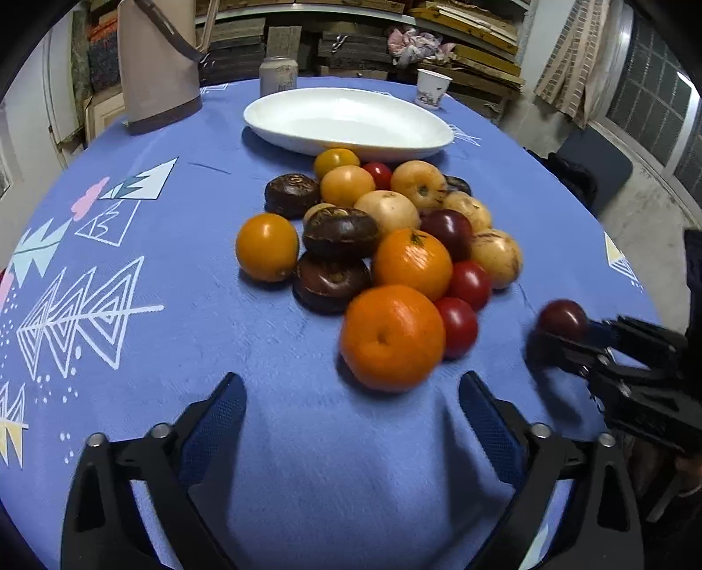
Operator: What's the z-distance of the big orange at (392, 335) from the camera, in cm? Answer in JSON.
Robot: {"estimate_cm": 10.3}
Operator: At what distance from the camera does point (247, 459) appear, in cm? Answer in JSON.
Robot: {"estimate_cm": 10.0}
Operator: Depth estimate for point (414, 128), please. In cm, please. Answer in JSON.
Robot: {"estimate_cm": 31.6}
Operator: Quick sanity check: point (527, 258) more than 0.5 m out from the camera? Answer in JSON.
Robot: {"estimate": false}
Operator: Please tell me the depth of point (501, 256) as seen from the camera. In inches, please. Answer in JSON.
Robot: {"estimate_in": 6.2}
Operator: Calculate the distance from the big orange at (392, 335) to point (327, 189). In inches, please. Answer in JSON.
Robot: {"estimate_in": 4.8}
